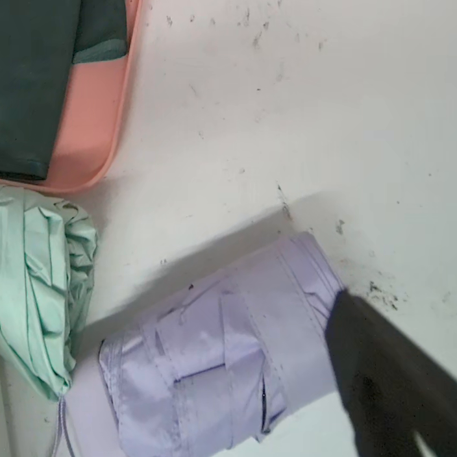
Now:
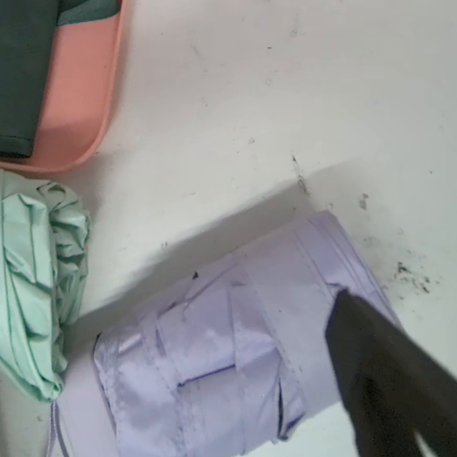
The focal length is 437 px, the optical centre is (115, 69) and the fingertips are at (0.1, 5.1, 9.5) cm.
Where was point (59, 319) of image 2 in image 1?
[70, 321]
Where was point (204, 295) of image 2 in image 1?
[198, 302]
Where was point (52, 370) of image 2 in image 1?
[63, 366]
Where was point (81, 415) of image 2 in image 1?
[86, 411]
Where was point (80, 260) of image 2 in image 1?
[89, 271]
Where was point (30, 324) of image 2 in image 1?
[46, 322]
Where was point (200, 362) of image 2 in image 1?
[194, 360]
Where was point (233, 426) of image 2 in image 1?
[222, 418]
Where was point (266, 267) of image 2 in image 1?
[253, 278]
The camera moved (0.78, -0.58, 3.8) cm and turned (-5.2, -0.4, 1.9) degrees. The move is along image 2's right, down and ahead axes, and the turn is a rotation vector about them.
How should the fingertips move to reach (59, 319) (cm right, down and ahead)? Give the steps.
In image 1: (70, 321)
Lens distortion: small
Without the rotation = (70, 321) rotated by (5.2, 0.4, -1.9) degrees = (82, 272)
Parallax in y = 272 - 319 = -47 px
Pixels from centre = 272 - 69 = 203 px
Depth = (focal length * move down - pixels from centre * move ahead) / parallax = (437 * (-0.58) - 203 * 3.8) / (-47) = (-253.46 - 771.4) / (-47) = -1024.86 / (-47) = 21.8 cm
Right of the camera: about -2.8 cm
Down from the camera: about 11.7 cm
From the fingertips = (right, down, depth) - fingertips = (-2.8, 11.7, 21.8) - (0.1, 5.1, 9.5) = (-2.9, 6.6, 12.3) cm
Would the fingertips close on that exact spot? no
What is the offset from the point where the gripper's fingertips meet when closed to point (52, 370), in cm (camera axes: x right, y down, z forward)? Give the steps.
In image 1: (63, 366)
Lens distortion: small
Without the rotation = (63, 366) rotated by (5.2, 0.4, -1.9) degrees = (78, 312)
Parallax in y = 312 - 370 = -58 px
Pixels from centre = 312 - 69 = 243 px
Depth = (focal length * move down - pixels from centre * move ahead) / parallax = (437 * (-0.58) - 243 * 3.8) / (-58) = (-253.46 - 923.4) / (-58) = -1176.86 / (-58) = 20.3 cm
Right of the camera: about -3.0 cm
Down from the camera: about 13.1 cm
From the fingertips = (right, down, depth) - fingertips = (-3.0, 13.1, 20.3) - (0.1, 5.1, 9.5) = (-3.1, 8.0, 10.8) cm
Would the fingertips close on that exact spot? no
